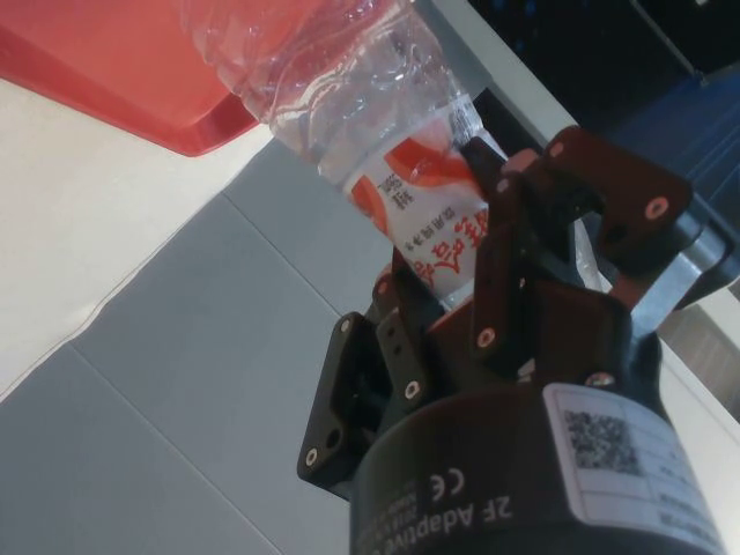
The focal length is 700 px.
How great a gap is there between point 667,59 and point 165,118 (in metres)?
2.365

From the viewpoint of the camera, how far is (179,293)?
4.378ft

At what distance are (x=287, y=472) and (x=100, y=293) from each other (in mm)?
787

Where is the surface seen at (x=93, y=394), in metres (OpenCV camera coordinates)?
(-0.532, 0.200, 1.351)

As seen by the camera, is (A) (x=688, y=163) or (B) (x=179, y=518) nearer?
(B) (x=179, y=518)

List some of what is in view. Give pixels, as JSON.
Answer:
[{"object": "labelled bottle", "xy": [348, 93]}]

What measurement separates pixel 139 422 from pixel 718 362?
77.68 inches

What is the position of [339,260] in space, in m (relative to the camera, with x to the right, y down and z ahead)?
(-0.062, -0.055, 1.322)

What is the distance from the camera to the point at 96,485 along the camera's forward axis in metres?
1.363

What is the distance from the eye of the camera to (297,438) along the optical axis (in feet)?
4.440

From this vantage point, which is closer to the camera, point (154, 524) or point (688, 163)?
point (154, 524)

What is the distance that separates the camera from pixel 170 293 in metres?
1.334

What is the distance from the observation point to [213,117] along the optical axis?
0.450m

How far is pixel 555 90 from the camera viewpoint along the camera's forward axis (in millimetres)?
2403

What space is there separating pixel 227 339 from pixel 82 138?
40.69 inches

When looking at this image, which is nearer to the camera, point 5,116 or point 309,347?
point 5,116

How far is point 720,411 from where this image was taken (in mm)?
1217

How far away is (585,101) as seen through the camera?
7.913 feet
